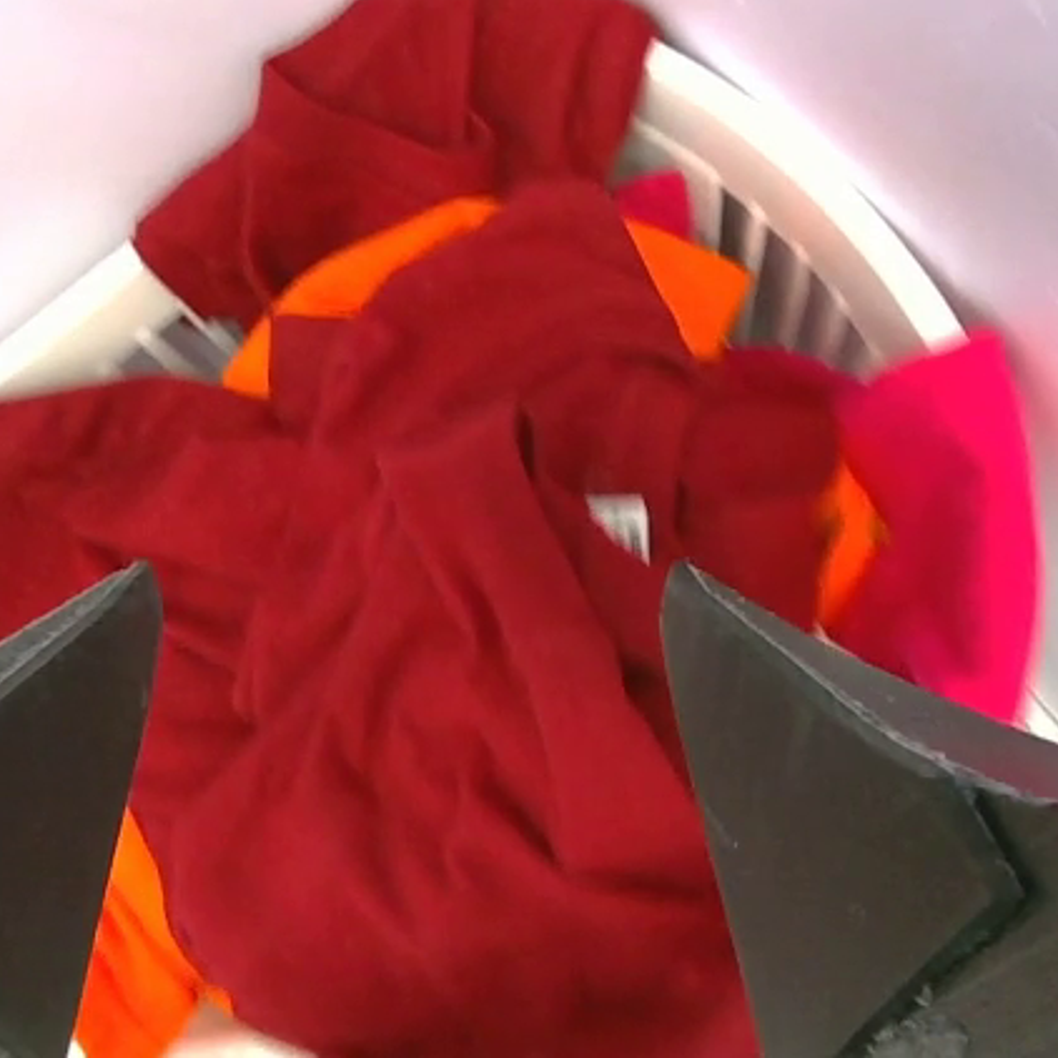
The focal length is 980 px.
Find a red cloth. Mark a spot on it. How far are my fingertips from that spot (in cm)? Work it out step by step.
Where the fingertips would meet: pixel (406, 595), depth ≈ 14.9 cm
Red cloth: pixel (437, 94), depth ≈ 34.6 cm
Forward = object depth − fingertip depth = 34.6 − 14.9 = 19.7 cm
Right of the fingertips ≈ 0.8 cm
Down from the fingertips ≈ -15.0 cm
Distance = √(forward² + right² + down²) = √(19.7² + 0.8² + (-15.0)²) = 24.8 cm
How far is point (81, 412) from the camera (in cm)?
37.0
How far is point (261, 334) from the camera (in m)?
0.38
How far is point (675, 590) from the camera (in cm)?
14.3
